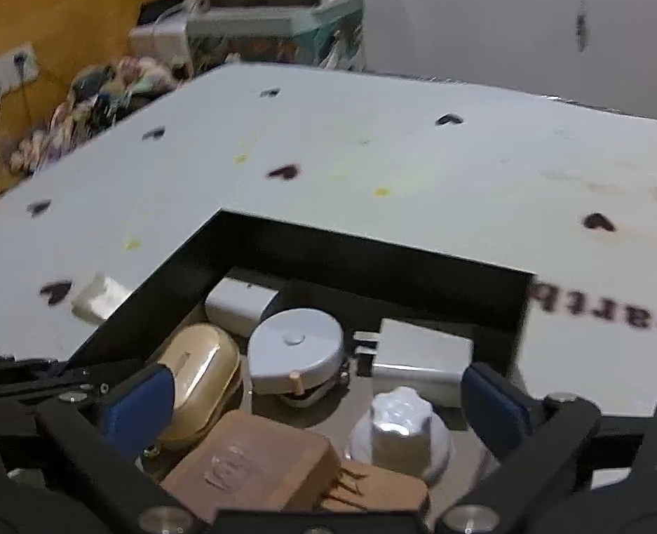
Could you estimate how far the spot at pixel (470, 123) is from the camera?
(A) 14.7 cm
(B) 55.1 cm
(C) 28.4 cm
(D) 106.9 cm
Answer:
B
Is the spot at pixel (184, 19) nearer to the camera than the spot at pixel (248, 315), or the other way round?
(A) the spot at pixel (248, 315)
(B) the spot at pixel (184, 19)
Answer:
A
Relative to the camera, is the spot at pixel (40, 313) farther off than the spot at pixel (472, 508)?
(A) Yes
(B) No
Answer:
A
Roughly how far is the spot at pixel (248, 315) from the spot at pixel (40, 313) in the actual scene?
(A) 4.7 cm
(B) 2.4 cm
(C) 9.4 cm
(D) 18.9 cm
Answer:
D
